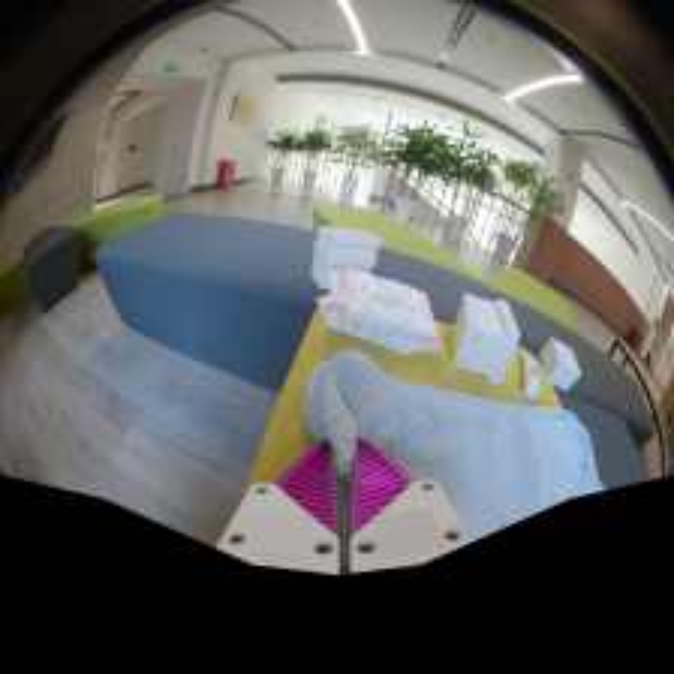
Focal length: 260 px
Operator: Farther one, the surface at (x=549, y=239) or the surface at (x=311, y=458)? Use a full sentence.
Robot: Between the surface at (x=549, y=239) and the surface at (x=311, y=458), the more distant from the lens is the surface at (x=549, y=239).
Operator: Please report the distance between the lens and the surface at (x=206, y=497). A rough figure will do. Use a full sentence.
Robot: Seen from the camera, the surface at (x=206, y=497) lies at a depth of 0.4 m.
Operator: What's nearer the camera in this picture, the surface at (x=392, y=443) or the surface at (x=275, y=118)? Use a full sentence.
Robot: When the surface at (x=392, y=443) and the surface at (x=275, y=118) are compared by distance to the camera, the closer is the surface at (x=392, y=443).
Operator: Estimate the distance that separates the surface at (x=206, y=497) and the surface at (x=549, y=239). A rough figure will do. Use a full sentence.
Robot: In the real scene, the surface at (x=206, y=497) and the surface at (x=549, y=239) are separated by 5.0 m, point to point.
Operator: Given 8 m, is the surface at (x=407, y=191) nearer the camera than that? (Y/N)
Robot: Y
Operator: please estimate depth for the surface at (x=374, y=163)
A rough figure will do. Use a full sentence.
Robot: The camera sees the surface at (x=374, y=163) at a depth of 4.8 m.
